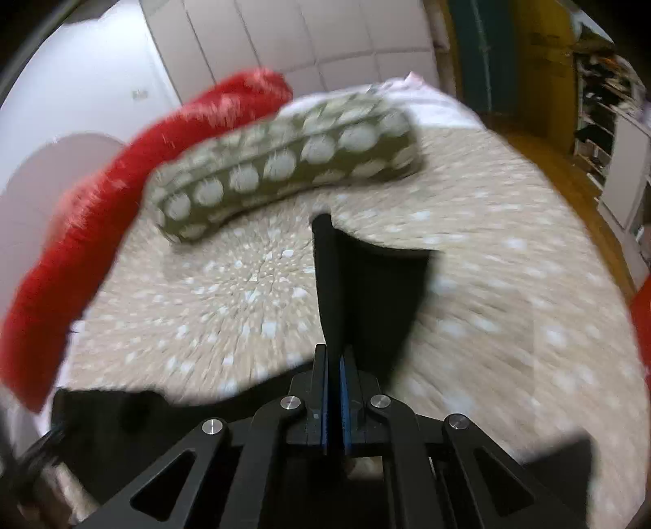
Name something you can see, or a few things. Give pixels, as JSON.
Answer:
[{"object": "black pants", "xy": [366, 293]}]

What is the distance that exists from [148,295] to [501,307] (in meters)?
0.434

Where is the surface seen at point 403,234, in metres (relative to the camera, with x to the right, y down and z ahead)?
(0.077, -0.055, 0.241)

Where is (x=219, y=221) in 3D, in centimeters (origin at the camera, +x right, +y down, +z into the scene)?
(-16.0, -9.9, 33.9)

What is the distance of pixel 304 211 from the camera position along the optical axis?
0.309 meters

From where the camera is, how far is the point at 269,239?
0.973ft

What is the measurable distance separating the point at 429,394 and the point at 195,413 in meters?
0.187

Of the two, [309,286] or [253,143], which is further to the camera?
[253,143]

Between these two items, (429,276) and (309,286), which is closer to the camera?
(429,276)

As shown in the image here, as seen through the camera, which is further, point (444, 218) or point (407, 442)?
point (444, 218)

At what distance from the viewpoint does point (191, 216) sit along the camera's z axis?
0.989ft

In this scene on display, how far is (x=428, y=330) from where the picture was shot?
6.84 inches

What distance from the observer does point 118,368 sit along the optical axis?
0.232 metres

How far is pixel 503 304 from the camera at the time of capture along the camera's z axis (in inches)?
6.37

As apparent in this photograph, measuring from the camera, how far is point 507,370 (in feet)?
0.440

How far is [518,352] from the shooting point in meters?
0.138

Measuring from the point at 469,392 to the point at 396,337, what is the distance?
0.067 metres

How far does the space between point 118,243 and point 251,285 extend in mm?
435
